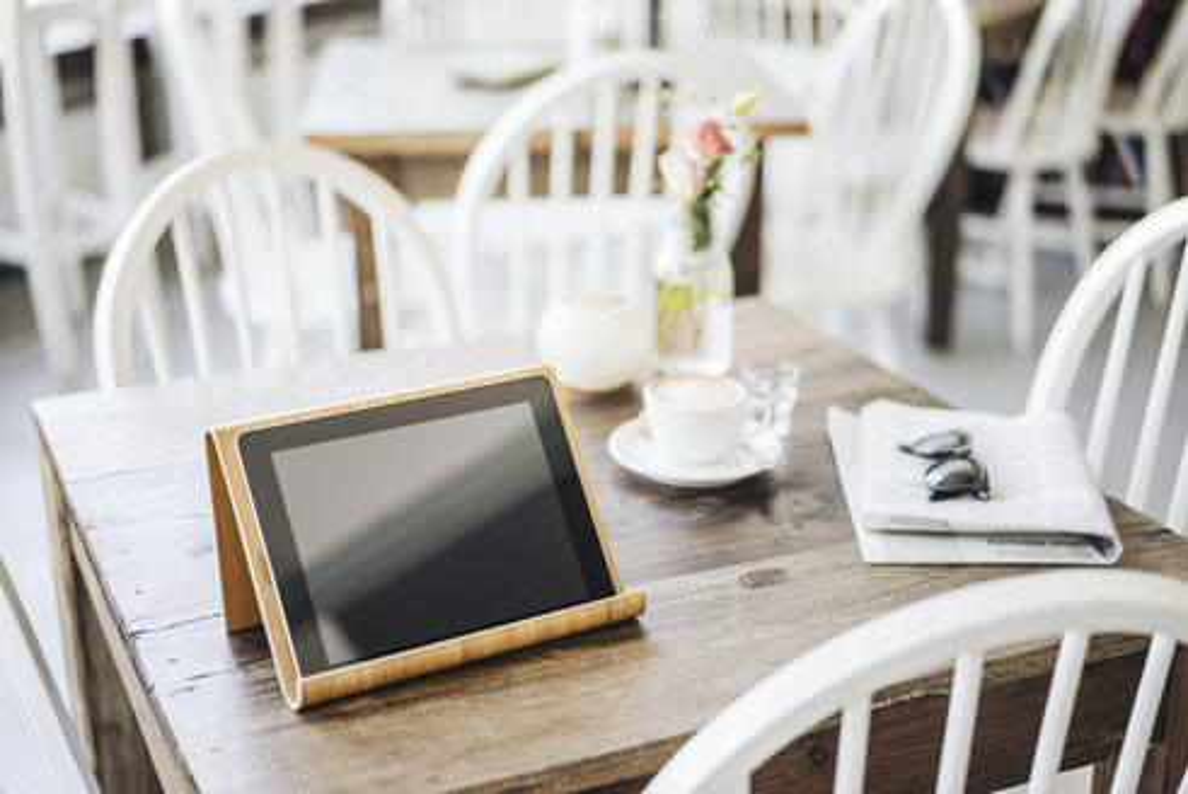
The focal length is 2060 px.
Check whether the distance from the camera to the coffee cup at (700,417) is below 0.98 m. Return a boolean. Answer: False
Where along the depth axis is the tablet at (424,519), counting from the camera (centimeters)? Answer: 149.2
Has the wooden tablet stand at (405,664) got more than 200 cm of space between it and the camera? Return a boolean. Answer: False
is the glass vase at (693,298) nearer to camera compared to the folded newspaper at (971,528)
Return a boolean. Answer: False
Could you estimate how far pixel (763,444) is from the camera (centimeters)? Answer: 176.2
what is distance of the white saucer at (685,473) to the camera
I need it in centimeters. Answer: 169.7
